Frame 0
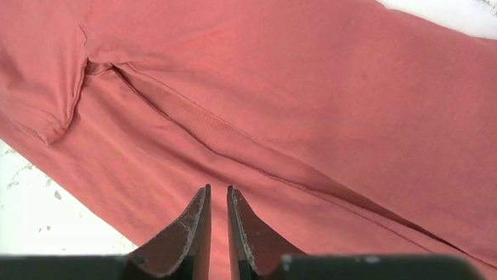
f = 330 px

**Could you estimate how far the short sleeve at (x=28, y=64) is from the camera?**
~33.4 cm

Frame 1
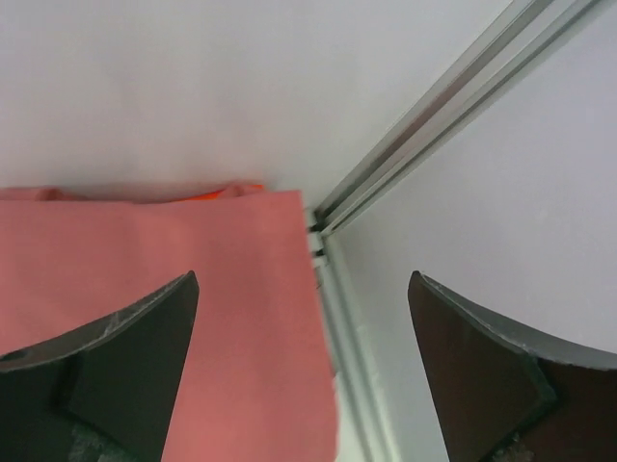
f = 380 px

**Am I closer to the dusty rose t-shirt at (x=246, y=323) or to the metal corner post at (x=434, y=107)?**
the dusty rose t-shirt

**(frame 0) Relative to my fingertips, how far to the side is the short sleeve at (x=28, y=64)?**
left: 19.3 cm

